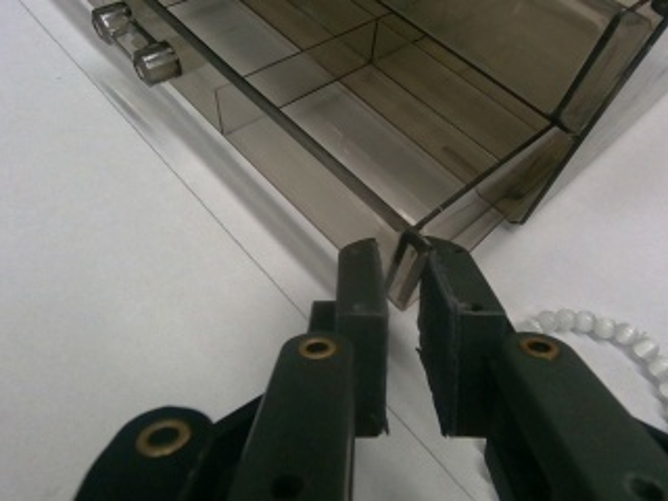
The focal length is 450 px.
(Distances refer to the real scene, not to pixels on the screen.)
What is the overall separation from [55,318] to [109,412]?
0.097 ft

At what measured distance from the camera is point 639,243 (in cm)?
14.1

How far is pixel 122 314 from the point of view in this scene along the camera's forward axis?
0.391 feet

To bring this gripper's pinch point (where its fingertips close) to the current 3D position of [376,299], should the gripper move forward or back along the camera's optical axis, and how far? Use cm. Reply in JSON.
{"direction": "back", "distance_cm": 3.5}

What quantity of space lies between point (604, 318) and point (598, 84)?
0.213 ft

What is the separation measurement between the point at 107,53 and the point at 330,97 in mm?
85

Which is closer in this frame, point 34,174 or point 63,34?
point 34,174

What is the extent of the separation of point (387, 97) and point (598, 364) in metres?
0.113

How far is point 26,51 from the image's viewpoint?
0.169m

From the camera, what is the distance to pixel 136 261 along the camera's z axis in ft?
0.418

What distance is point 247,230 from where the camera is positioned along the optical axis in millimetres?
134

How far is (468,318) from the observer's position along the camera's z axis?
0.231 feet

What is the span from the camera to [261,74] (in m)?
0.171

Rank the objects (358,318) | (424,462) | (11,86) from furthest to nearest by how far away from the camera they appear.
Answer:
(11,86), (424,462), (358,318)

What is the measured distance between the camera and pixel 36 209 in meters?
0.134

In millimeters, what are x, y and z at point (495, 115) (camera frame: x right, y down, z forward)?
(60, -50, 164)

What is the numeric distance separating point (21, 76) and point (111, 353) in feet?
0.369

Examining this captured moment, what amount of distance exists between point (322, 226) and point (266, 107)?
0.039m

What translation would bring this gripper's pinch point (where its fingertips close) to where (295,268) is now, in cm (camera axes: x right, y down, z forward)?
(-2.6, -0.3, 1.7)

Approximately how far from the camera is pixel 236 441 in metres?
0.065

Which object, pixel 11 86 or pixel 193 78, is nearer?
pixel 193 78

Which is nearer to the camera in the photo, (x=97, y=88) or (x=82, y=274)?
(x=82, y=274)

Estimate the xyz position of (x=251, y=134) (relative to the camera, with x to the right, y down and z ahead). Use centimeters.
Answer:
(-2.1, -3.0, 12.0)

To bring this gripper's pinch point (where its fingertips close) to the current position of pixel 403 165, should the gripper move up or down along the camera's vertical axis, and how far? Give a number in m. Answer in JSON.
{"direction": "up", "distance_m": 0.037}

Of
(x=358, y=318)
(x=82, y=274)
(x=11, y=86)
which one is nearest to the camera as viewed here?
(x=358, y=318)

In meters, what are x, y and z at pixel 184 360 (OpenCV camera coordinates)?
(-0.037, 0.027, 0.114)

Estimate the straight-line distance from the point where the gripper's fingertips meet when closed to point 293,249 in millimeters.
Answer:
35
